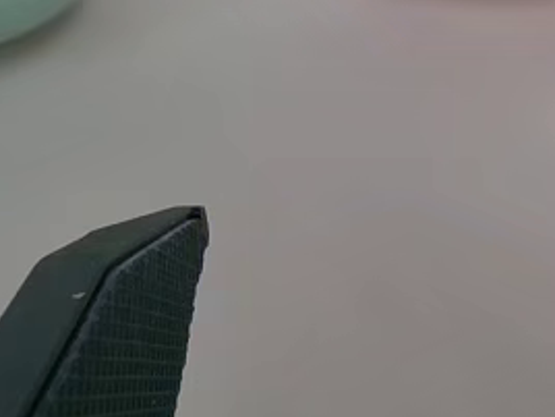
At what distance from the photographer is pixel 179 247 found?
0.096 metres

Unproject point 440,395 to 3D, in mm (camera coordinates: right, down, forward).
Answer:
(33, 38, 164)

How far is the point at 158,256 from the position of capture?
0.090 metres

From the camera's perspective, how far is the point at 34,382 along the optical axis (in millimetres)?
66

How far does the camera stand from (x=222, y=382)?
0.541 ft

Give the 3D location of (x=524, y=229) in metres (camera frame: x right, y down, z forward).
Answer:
(0.062, 0.005, 0.201)

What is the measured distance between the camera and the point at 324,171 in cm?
21.8

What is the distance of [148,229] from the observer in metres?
0.092

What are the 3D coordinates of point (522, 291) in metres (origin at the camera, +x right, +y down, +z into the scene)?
(0.057, 0.019, 0.186)

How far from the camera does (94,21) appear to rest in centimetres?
27.2

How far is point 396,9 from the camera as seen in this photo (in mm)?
285

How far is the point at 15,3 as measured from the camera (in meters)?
0.242
